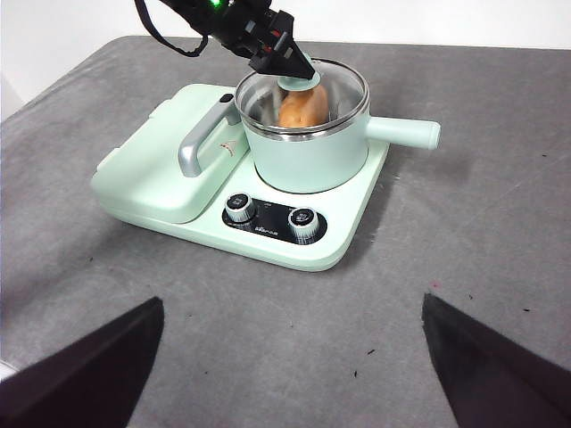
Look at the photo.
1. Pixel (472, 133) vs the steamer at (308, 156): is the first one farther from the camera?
Yes
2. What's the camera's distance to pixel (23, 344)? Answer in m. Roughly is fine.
0.49 metres
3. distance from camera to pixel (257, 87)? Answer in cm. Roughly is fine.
49 centimetres
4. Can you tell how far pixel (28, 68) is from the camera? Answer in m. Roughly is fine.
1.35 metres
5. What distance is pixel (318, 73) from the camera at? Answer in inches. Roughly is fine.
19 inches
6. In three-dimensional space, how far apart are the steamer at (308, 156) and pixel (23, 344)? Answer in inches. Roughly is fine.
16 inches
